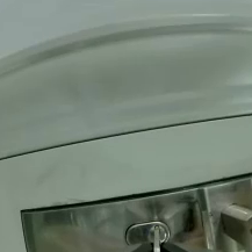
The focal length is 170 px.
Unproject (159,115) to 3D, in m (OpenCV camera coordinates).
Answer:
(0.031, -0.010, 0.163)

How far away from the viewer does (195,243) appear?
0.12m

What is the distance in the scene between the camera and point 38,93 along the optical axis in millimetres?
177

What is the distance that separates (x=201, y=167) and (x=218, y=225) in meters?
0.06

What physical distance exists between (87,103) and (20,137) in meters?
0.08

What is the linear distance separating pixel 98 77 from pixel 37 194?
5.04 inches

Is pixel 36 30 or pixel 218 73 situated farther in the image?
pixel 36 30

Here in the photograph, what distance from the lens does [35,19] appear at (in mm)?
223

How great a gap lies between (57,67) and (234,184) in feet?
0.66

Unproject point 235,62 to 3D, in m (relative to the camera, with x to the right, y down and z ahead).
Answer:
(0.107, -0.069, 0.158)

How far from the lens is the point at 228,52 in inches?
6.26

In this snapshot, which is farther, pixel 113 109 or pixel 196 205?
pixel 113 109

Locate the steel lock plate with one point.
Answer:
(74, 232)

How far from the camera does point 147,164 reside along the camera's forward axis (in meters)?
0.15

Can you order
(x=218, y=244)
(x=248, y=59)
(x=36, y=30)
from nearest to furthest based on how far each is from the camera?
1. (x=218, y=244)
2. (x=248, y=59)
3. (x=36, y=30)

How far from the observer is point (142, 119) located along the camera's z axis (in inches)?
6.48

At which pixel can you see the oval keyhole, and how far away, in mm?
(139,232), 131 mm

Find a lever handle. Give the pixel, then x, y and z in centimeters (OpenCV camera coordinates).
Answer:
(251, 225), at (7.5, 5.8, 7.8)

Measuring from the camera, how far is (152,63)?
0.17 metres

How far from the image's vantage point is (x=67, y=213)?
5.84 inches
